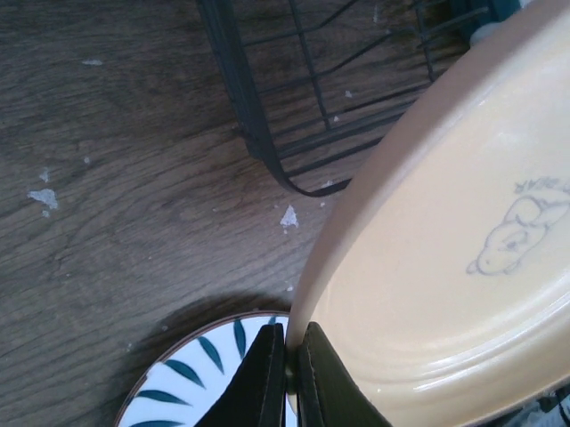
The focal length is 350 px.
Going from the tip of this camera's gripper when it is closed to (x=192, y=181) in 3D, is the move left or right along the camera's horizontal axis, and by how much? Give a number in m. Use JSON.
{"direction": "left", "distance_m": 0.067}

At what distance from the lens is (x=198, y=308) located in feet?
0.847

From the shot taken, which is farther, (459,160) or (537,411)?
(537,411)

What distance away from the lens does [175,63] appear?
229 mm

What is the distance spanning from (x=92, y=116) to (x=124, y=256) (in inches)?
3.59

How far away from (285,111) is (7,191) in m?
0.185

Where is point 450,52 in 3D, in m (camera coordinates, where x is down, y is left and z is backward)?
(-0.151, -0.148, -0.317)

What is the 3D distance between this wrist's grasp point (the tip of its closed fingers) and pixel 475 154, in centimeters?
7.3

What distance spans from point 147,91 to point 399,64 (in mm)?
207

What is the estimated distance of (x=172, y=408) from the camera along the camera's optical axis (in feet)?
0.824

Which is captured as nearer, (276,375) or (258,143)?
(276,375)

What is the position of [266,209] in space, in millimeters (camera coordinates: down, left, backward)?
(-5, 17, -269)

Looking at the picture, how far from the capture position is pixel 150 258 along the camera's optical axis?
0.239 m

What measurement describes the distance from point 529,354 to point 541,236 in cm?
7.9

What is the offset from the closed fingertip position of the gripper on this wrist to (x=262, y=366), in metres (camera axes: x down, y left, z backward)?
(-0.006, 0.006, 0.028)

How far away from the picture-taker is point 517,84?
0.086 metres

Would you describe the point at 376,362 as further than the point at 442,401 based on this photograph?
No

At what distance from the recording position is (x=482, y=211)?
0.364 feet

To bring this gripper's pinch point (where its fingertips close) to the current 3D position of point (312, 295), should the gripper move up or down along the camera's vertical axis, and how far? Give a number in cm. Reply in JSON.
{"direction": "up", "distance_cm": 1.7}

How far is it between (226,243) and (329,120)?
4.98 inches

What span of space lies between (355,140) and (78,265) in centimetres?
22.4

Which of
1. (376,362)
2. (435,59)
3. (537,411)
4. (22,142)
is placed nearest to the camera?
(376,362)

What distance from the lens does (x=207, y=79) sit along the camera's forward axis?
238mm

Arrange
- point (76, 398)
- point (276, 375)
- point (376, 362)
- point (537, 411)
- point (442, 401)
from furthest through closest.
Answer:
point (537, 411) > point (76, 398) > point (442, 401) > point (376, 362) > point (276, 375)

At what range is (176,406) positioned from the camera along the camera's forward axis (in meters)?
0.252

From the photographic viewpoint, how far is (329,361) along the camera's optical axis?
69 mm

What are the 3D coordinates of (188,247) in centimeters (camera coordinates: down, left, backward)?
(2.2, 7.1, -24.9)
